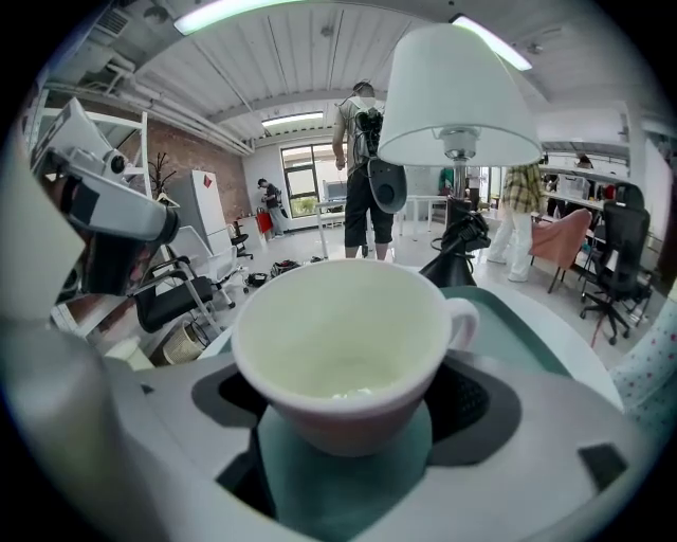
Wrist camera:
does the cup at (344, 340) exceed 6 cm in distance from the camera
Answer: yes
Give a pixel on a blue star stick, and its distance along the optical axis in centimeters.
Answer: This photo doesn't show any blue star stick.
